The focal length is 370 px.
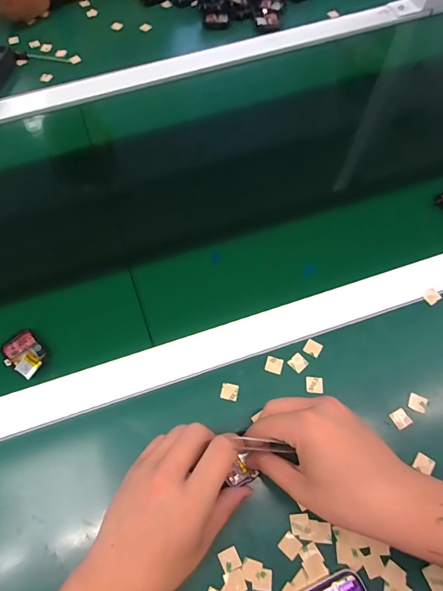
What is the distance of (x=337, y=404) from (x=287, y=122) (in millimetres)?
873

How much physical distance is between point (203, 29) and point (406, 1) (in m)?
0.33

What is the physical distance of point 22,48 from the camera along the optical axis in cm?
61.1

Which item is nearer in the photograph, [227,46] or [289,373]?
[289,373]

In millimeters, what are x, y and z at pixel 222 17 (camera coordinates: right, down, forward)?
(-2, -444, 649)

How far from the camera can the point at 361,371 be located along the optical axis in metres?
0.37

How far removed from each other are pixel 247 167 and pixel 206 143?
0.13 m

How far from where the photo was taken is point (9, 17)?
63.0cm

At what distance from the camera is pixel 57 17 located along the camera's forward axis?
2.182 feet

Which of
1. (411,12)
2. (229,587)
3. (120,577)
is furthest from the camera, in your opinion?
(411,12)

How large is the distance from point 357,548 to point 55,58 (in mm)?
754

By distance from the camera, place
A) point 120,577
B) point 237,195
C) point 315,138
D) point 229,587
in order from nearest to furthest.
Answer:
point 120,577, point 229,587, point 315,138, point 237,195

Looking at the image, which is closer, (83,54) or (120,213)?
(83,54)

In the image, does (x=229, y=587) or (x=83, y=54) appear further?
(x=83, y=54)

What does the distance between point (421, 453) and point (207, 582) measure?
0.705 feet

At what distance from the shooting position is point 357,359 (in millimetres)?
374

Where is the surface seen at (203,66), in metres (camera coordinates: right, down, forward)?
(-0.033, -0.367, 0.643)

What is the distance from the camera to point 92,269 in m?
1.05

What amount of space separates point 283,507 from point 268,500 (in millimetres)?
13

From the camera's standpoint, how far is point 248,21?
648 millimetres

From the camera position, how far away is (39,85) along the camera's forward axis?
57.8 centimetres

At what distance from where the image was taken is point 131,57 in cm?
63.3

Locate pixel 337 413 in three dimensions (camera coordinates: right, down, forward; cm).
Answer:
(8.2, 8.6, 26.9)
